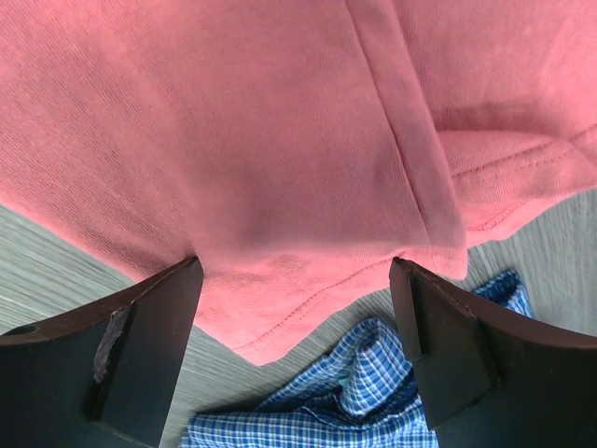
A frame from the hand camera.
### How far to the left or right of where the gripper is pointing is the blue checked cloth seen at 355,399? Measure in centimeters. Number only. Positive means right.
+3.4

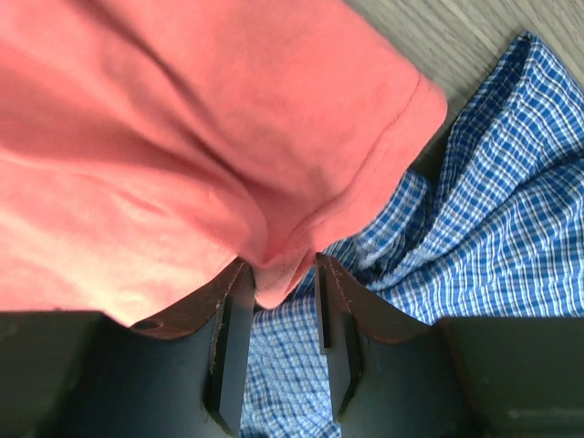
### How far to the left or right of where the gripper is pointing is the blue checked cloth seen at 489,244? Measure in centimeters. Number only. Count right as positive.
+10.1

